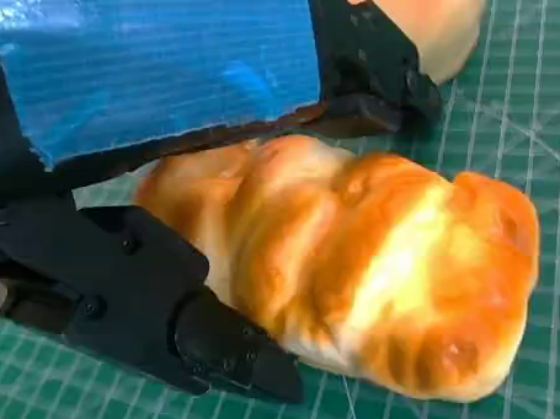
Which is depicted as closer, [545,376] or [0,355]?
[545,376]

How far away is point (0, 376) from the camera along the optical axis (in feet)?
0.58

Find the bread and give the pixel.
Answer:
(382, 266)

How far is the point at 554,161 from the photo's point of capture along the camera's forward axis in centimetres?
14.9

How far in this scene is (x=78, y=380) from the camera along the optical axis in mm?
165

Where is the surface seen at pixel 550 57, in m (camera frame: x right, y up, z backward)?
(0.100, 0.056, -0.173)

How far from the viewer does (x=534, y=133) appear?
0.16 meters

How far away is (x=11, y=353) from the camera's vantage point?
18.0cm

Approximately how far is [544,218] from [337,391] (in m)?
0.08

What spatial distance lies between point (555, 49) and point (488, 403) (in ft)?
0.43

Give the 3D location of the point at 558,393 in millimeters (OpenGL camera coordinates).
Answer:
(69, -46, -114)

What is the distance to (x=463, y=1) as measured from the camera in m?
0.15

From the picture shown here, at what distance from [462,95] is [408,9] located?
0.04 metres

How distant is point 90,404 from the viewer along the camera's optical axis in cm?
15.8

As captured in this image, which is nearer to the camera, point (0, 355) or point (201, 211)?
point (201, 211)

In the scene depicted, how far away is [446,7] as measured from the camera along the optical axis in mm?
153

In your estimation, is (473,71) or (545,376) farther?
(473,71)

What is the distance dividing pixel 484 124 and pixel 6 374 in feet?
0.63
